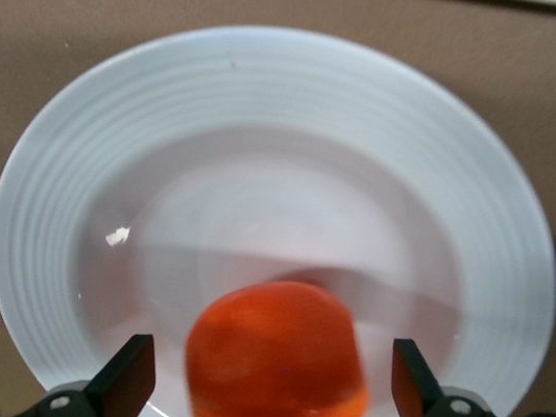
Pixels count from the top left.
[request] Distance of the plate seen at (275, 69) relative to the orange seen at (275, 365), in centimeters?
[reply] Roughly 9.6 cm in a straight line.
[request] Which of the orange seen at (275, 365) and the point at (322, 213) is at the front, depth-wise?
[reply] It's the orange seen at (275, 365).
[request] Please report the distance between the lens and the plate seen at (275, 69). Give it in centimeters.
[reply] Roughly 12.3 cm from the viewpoint.
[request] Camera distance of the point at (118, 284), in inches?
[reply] I'd say 7.0 in.
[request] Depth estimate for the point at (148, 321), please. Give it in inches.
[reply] Its depth is about 7.4 in.
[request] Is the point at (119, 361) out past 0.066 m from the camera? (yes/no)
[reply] Yes
